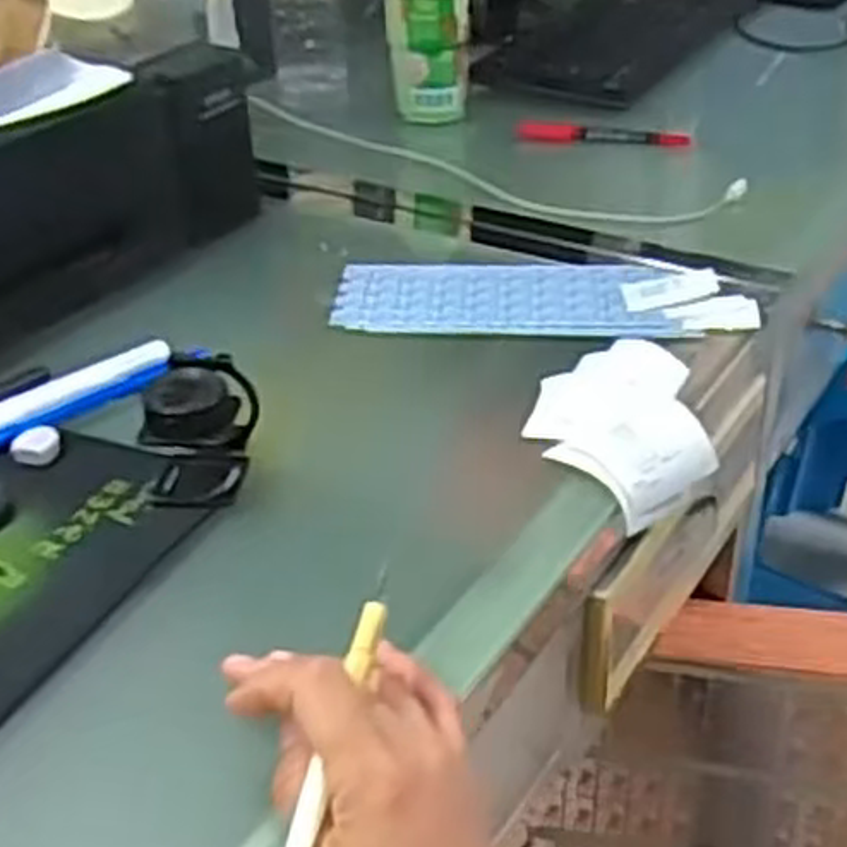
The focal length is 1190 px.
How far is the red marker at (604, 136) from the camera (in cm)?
99.0
